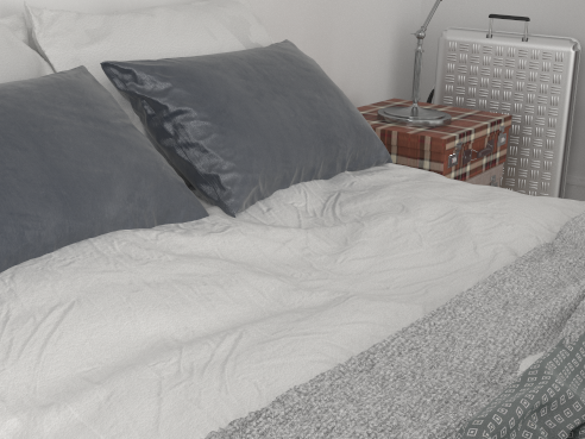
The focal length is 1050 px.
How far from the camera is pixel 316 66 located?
3072 mm

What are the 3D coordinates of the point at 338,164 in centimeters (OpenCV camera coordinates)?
(13, -15, 290)

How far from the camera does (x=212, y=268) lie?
2.08 meters

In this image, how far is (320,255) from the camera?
2.31 m

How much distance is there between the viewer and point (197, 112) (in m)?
2.54

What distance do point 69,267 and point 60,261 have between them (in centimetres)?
3

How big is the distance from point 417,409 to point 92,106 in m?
1.12

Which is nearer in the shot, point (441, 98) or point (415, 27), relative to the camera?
point (441, 98)

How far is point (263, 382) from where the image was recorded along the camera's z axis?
1.60 meters

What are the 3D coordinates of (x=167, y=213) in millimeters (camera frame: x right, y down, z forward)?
(-266, -13, 2278)

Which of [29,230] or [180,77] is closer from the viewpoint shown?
[29,230]

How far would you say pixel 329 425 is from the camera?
55.2 inches

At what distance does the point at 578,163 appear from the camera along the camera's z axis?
15.1 ft

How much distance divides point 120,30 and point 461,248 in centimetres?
105

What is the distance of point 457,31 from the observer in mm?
4426

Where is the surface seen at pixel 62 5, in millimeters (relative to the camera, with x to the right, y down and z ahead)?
(-611, -572, 2879)

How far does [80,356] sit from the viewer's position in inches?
67.9

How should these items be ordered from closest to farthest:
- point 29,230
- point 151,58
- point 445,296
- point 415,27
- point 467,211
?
point 29,230 → point 445,296 → point 467,211 → point 151,58 → point 415,27

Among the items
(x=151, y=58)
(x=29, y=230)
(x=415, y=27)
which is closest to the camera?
(x=29, y=230)

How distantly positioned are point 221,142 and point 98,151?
16.9 inches

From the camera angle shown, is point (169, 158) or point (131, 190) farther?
point (169, 158)

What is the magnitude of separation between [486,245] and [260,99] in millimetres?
725

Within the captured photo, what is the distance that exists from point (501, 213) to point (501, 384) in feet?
3.23
